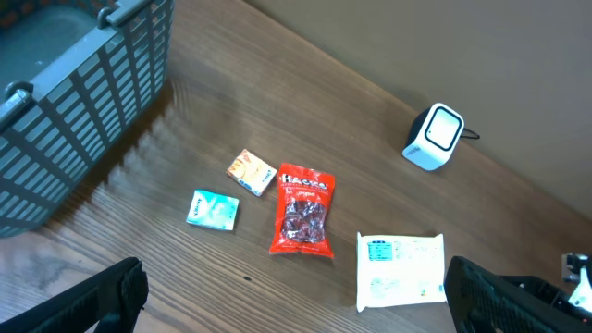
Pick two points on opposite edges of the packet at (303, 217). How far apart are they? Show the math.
Real span ≈ 15.5 cm
Edge pixels: (301, 252), (306, 169)
Apparent span = sqrt((306 - 301)^2 + (252 - 169)^2) = 83 px
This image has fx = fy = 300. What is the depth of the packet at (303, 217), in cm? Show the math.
Distance from the camera = focal length * real span / apparent span = 300 * 15.5 / 83 = 56.0 cm
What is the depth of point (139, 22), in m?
0.30
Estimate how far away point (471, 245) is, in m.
0.66
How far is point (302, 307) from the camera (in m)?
0.50
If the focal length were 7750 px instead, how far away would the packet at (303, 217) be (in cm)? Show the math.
Distance from the camera = focal length * real span / apparent span = 7750 * 15.5 / 83 = 1447.3 cm
